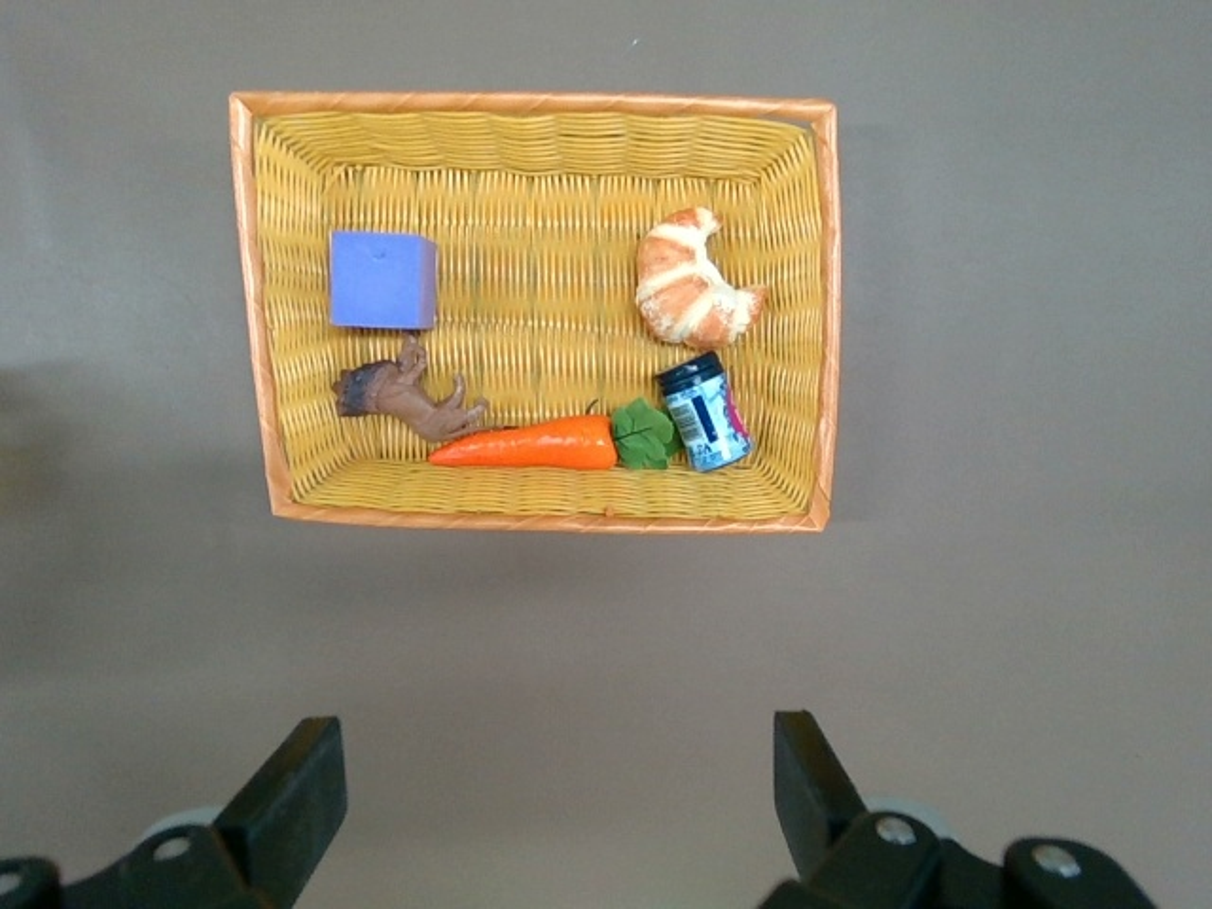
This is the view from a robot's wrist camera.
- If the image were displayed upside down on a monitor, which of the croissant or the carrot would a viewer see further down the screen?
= the croissant
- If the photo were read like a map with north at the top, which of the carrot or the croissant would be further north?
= the croissant
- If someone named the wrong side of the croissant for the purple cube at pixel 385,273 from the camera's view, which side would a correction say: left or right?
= left
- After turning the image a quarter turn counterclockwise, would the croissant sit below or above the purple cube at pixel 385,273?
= above
